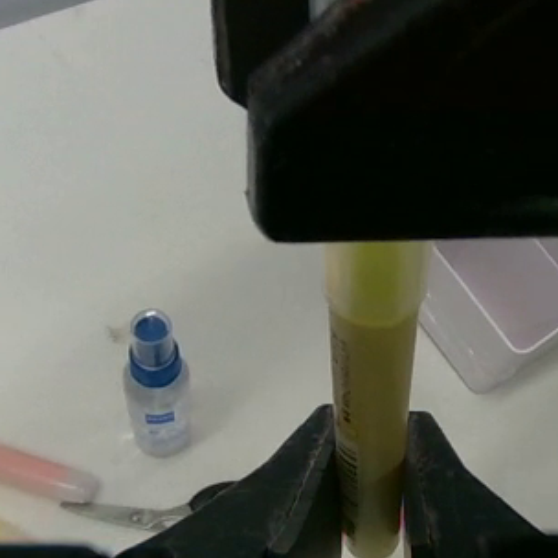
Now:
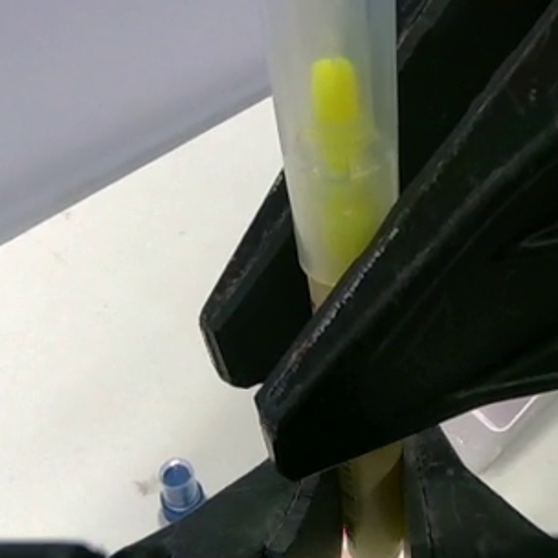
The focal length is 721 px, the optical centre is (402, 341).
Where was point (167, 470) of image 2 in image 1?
[141, 321]
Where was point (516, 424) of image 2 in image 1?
[536, 350]
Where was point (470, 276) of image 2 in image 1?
moved
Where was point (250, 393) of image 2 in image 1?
[249, 255]
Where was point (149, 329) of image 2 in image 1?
[149, 161]
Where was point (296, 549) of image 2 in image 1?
on the gripper
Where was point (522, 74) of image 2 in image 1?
moved
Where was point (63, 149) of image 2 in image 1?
out of view
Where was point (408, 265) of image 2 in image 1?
moved
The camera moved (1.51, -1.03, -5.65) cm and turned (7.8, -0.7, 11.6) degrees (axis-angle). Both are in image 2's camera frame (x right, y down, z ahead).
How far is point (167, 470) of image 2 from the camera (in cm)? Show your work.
Same point in image 1: (141, 321)
Lens distortion: small
With the camera's turn undone = (141, 321) rotated by (-7.8, 0.7, -11.6) degrees = (159, 471)
Disparity in x = 159 − 167 = -8 px, too small to triangulate
Depth by eye ≈ 36.1 cm
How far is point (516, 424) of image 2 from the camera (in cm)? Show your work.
Same point in image 1: (536, 350)
Lens distortion: small
With the camera's turn undone = (536, 350) rotated by (-7.8, 0.7, -11.6) degrees = (555, 420)
Disparity in x = 555 − 516 = 39 px
Pixels from centre = 555 − 402 = 153 px
Depth = (focal length × move right − pixels from centre × move ahead) ÷ disparity = (721 × 1.51 − 153 × (-5.65)) ÷ 39 = (1088.71 − (-864.45)) ÷ 39 = 1953.16 ÷ 39 = 50.1 cm
